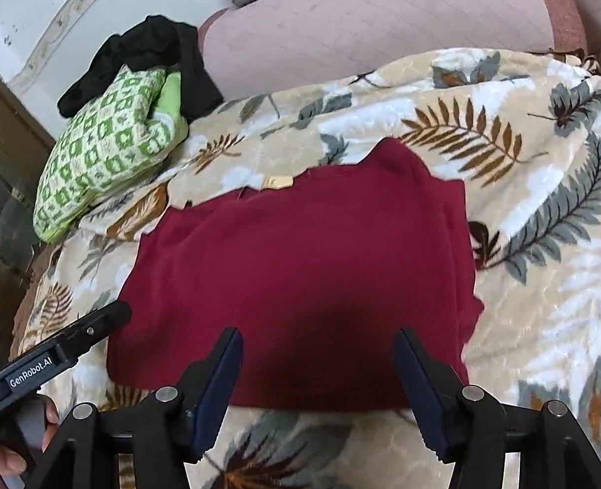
sensor-to-point at x=429, y=223 distance (inches): 9.4
camera range gap the point at x=246, y=167 over the point at x=189, y=437 (inches): 14.2
the point at x=356, y=295 or the point at x=180, y=443 farther away: point at x=356, y=295
the point at x=195, y=406 depth estimate (inches): 2.8
depth of the point at x=463, y=111 (inches): 12.6
